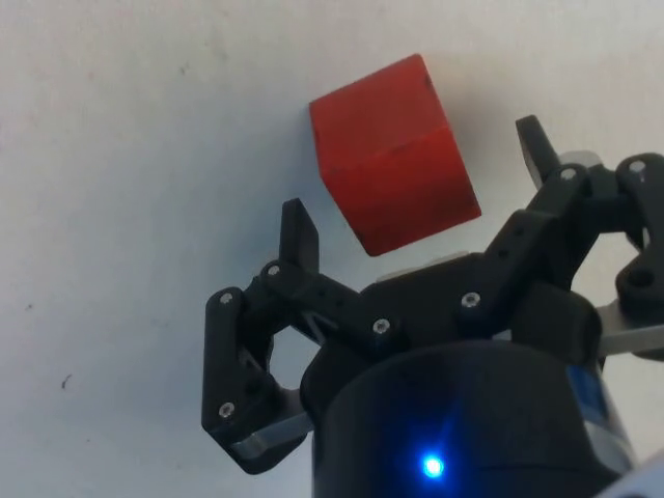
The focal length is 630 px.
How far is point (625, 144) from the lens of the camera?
29.6 centimetres

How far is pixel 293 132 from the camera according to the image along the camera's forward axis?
0.267 meters

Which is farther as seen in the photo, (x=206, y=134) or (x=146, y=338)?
(x=146, y=338)

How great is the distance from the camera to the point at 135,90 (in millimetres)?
246

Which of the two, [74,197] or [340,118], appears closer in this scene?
[340,118]

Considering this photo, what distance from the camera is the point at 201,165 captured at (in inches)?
10.79

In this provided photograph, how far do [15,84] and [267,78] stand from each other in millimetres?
94

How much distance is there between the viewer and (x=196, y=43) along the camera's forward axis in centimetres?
23.5

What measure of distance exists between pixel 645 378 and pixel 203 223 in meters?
0.345

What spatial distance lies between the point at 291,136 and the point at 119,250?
0.103 m

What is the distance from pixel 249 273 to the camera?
32.6 cm

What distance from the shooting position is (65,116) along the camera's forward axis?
0.250 meters

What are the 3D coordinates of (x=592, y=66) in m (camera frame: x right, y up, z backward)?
(0.107, 0.080, -0.264)

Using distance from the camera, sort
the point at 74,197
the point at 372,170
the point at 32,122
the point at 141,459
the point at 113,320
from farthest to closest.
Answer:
the point at 141,459
the point at 113,320
the point at 74,197
the point at 32,122
the point at 372,170

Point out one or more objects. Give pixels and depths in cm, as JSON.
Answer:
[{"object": "cube", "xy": [391, 156], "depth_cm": 22.1}]

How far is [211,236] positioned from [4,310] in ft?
0.383

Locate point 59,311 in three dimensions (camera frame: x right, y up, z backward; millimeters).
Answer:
(-142, -27, -330)

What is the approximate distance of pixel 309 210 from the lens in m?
0.299
